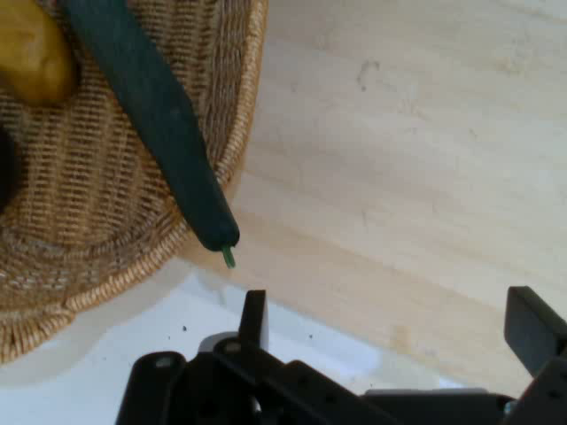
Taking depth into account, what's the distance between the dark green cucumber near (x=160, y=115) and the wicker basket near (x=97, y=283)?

Around 100 millimetres

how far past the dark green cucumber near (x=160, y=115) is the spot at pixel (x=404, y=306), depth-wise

Around 59 millimetres

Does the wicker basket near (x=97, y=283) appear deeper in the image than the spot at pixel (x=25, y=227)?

No

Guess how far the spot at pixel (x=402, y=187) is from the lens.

Around 348 millimetres

